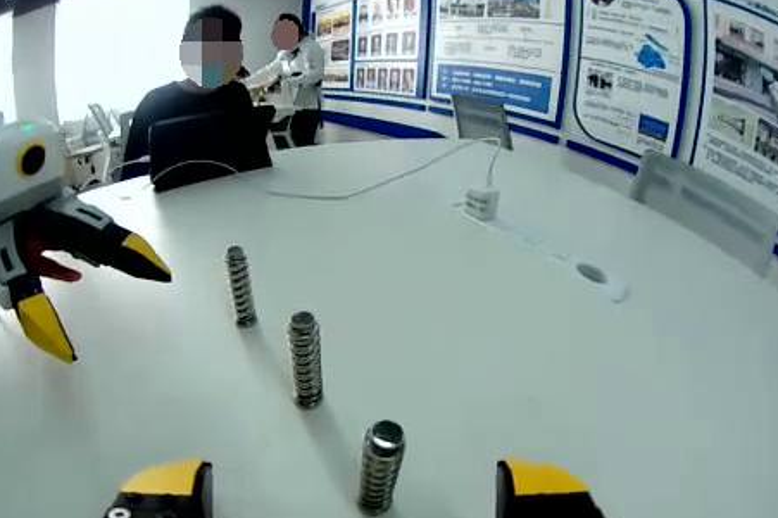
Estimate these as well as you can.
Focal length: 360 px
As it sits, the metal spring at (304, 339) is 5.8 cm tall.
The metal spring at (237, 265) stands 5.6 cm high.
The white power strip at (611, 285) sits 32.3 cm from the camera.
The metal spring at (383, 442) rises 5.8 cm from the work surface.
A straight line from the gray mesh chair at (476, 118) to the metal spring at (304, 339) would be 201.0 cm long.
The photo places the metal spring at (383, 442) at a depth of 11.4 cm.
